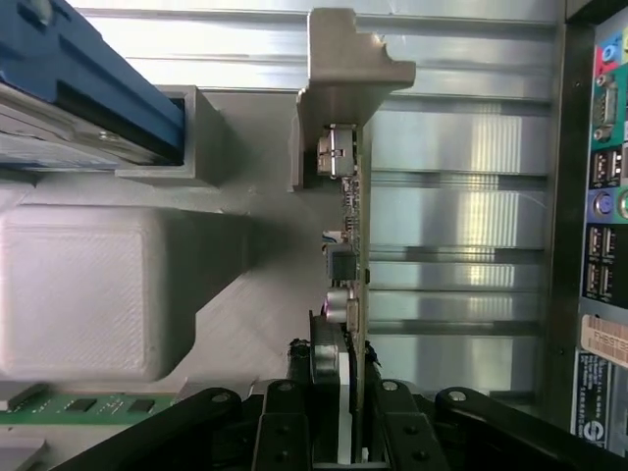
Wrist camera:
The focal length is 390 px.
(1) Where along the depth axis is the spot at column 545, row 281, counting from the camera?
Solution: ~0.201 m
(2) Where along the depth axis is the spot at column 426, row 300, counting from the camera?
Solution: ~0.208 m
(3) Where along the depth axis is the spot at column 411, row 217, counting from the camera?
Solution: ~0.205 m
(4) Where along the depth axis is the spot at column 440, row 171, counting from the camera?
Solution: ~0.203 m
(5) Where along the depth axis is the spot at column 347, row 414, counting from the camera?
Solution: ~0.113 m
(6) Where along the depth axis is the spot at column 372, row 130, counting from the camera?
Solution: ~0.203 m
